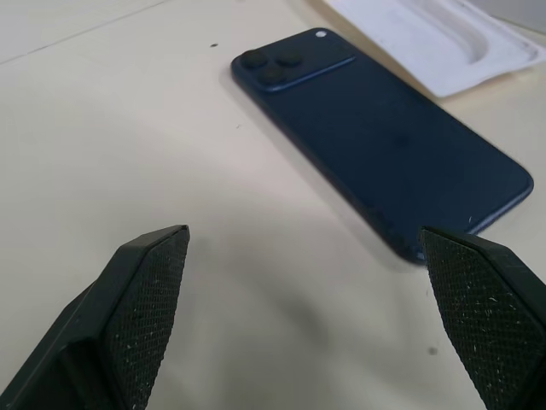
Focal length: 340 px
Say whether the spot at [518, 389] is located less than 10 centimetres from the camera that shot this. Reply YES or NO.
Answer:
YES
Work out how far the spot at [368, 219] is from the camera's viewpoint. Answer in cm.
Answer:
13.6 centimetres
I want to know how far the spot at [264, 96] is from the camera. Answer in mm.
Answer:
181 millimetres
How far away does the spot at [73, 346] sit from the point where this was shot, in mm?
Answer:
54 millimetres
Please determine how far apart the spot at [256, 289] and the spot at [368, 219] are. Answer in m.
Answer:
0.053 metres
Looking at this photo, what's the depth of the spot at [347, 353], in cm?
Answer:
11.4 centimetres
